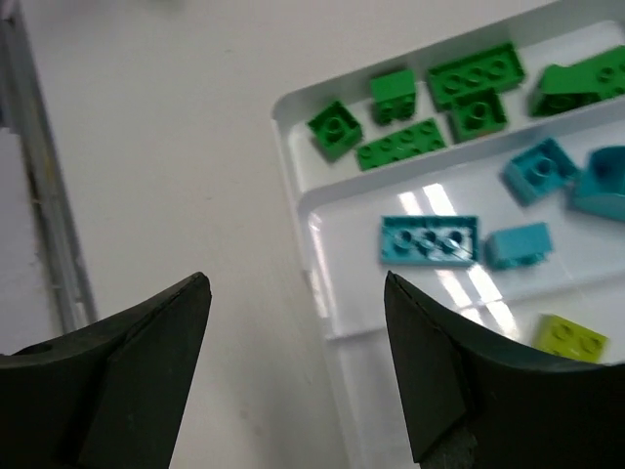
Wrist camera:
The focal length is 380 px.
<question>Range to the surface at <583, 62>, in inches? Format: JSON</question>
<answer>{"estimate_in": 10.2}</answer>
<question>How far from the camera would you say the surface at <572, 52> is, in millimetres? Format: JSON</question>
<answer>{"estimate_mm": 280}</answer>
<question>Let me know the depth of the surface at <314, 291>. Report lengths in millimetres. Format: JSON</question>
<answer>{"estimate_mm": 263}</answer>
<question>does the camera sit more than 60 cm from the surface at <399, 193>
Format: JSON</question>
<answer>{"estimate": false}</answer>
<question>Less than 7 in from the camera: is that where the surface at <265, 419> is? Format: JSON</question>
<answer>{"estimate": false}</answer>
